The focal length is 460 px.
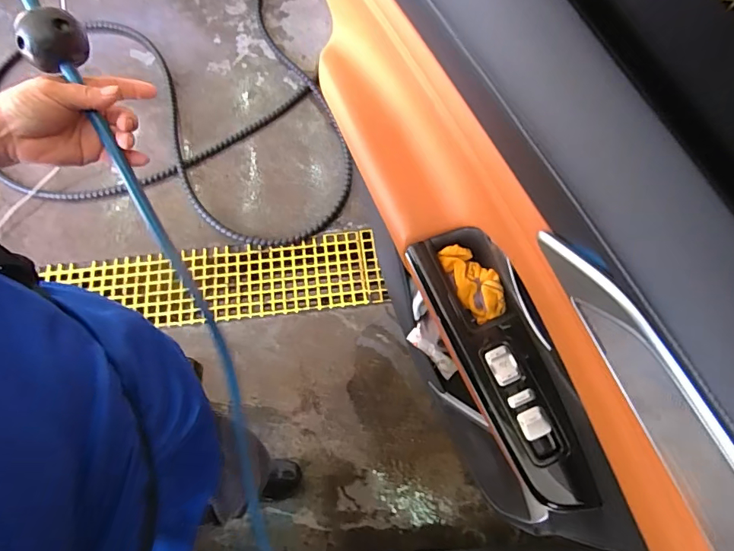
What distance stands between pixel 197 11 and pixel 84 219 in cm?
124.8

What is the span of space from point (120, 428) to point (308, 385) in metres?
1.090

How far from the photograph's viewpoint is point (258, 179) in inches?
69.62

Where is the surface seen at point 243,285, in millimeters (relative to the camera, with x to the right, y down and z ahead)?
(-438, 35, 1610)

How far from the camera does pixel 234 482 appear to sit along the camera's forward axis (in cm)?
56.7

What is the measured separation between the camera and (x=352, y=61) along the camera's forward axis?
0.625 meters

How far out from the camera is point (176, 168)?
1.782 m

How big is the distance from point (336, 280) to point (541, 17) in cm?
131.2

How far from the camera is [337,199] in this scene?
1.725m

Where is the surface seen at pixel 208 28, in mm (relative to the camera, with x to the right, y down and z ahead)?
(-782, -1211, 2247)

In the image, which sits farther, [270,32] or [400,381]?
[270,32]

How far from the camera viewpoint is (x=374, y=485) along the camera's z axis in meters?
1.319

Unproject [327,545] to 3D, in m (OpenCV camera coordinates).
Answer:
(-0.113, 0.766, 1.278)

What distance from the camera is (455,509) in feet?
4.216

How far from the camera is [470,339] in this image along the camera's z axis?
1.762 ft

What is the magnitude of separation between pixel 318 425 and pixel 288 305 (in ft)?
1.359

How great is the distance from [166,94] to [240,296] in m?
1.019

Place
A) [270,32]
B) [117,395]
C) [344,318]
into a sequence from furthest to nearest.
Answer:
[270,32] → [344,318] → [117,395]

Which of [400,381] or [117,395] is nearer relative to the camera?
[117,395]

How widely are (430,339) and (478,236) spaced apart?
315mm

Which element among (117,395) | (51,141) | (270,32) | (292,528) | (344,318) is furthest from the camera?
(270,32)

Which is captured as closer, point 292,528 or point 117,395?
point 117,395

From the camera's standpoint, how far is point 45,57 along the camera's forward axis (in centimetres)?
43.9
